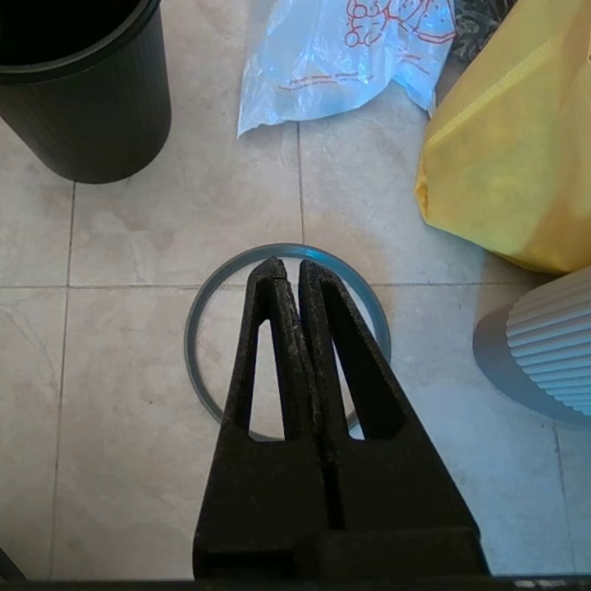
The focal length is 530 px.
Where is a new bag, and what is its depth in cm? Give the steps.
Location: (343, 57)
Opposite edges: (245, 68), (442, 68)
Size in the image = 442 - 245 = 197 px
Real size ≈ 25.7 cm
Depth = focal length * real size / size in the image = 530 * 25.7 / 197 = 69.1 cm
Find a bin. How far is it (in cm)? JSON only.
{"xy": [89, 107], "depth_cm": 51.7}
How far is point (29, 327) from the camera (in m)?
0.66
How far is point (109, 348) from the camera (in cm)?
65.8
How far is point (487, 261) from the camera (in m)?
0.70
